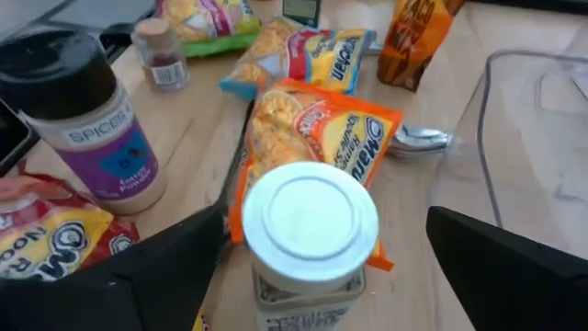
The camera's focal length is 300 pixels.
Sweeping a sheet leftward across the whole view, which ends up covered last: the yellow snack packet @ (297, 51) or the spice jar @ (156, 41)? The spice jar
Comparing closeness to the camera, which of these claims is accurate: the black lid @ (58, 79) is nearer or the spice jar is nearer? The black lid is nearer
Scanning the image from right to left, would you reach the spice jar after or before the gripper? After
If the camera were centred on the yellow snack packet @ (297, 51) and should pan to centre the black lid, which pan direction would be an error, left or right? Right
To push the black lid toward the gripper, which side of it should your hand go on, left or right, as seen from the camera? Left
